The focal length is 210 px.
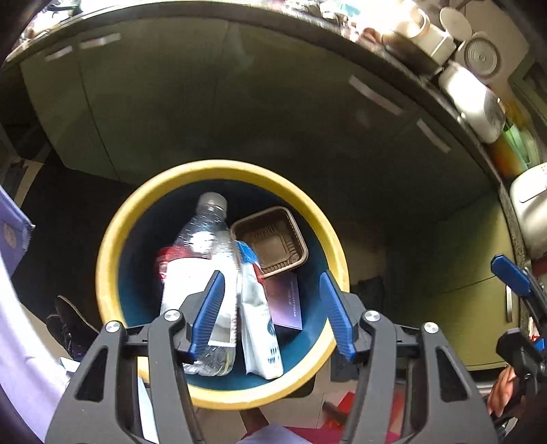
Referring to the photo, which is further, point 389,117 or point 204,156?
point 204,156

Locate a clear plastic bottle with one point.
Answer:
[200, 260]

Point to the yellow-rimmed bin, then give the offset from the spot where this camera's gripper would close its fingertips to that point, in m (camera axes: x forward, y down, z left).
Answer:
(113, 239), offset (0.009, -0.022, 0.132)

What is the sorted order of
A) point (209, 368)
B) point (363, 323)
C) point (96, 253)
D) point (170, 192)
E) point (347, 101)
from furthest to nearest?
point (96, 253) → point (347, 101) → point (170, 192) → point (209, 368) → point (363, 323)

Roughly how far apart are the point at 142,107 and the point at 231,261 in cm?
49.0

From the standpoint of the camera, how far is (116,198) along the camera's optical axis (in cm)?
71.8

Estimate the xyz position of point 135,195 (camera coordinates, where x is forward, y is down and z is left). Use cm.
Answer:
(16.0, -2.6, 12.2)

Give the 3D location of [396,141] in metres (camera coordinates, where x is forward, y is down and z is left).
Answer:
(0.410, -0.197, -0.297)

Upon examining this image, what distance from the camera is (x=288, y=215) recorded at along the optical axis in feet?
0.731

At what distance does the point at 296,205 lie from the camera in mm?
222

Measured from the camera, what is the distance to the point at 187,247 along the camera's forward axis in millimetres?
167

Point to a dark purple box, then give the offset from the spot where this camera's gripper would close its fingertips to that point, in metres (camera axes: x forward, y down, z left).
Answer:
[287, 301], offset (0.087, 0.049, -0.018)

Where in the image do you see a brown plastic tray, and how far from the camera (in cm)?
(270,239), 22.2 cm

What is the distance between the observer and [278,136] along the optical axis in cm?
46.8

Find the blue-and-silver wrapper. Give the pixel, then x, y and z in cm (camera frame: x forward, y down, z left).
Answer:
(258,307), at (17.1, 7.2, 1.1)

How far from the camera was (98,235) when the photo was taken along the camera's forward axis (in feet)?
2.123

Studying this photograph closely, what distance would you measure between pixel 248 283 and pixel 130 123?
22.30 inches

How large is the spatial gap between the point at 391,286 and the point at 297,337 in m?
0.997

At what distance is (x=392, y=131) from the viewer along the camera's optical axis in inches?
15.16

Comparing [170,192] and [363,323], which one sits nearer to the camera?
[363,323]

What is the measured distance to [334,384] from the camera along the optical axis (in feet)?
2.328

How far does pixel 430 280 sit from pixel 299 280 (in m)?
0.841
